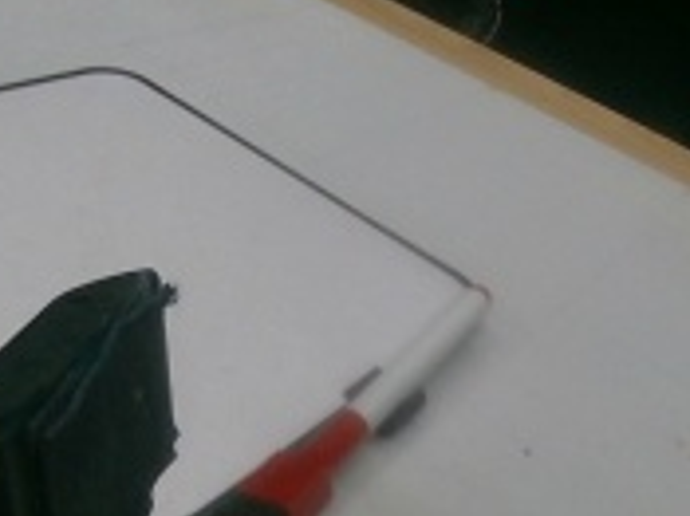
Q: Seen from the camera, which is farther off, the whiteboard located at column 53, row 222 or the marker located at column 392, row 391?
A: The whiteboard.
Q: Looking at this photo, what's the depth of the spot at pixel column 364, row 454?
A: 23.2 centimetres.
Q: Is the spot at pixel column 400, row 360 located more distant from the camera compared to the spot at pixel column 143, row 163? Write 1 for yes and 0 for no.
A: 0
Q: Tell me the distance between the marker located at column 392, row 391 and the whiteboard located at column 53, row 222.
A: 12.4 centimetres.
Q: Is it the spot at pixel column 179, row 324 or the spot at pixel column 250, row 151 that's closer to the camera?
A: The spot at pixel column 179, row 324.
